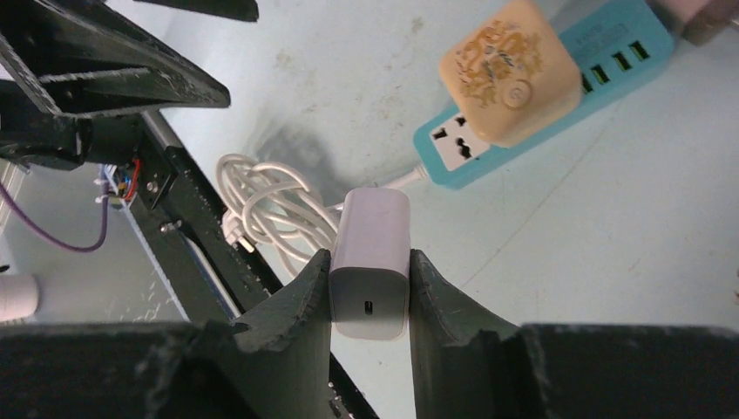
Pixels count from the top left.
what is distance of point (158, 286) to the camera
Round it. Point (158, 286) sits about 19 inches away.
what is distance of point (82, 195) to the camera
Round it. Point (82, 195) sits about 23 inches away.
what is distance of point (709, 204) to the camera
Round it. Point (709, 204) sits about 9 inches away.
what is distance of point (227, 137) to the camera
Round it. Point (227, 137) sits about 17 inches away.
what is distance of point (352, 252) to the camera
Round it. Point (352, 252) sits about 5 inches away.
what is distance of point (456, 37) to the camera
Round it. Point (456, 37) sits about 12 inches away.
